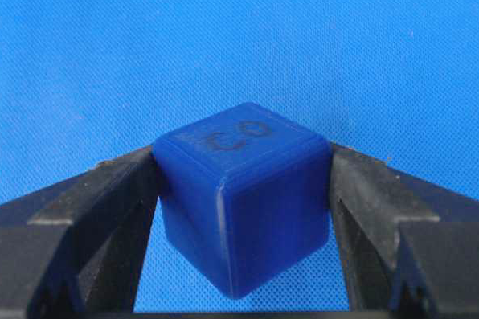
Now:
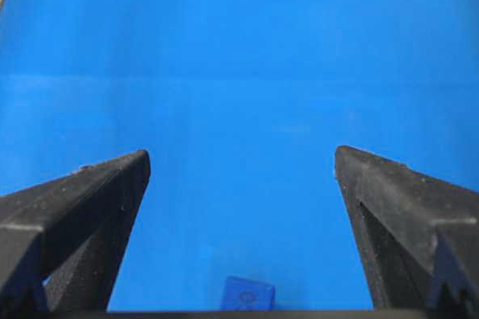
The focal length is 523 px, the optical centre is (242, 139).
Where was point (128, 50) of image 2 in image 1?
out of view
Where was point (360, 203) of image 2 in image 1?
on the gripper
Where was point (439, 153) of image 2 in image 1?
out of view
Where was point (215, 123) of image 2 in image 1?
out of view
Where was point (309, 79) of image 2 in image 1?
out of view
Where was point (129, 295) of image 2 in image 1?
hidden
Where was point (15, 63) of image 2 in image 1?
out of view
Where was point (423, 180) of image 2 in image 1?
on the gripper
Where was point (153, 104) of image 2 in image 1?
out of view
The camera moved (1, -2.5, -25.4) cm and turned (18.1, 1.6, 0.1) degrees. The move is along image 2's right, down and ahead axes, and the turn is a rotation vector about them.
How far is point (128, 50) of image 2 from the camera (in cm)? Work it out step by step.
Same point in image 1: out of view, so can't triangulate
Depth ≈ 58.7 cm
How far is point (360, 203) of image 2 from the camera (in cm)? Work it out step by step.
Same point in image 1: it moves with the camera, so can't triangulate
Depth ≈ 13.5 cm
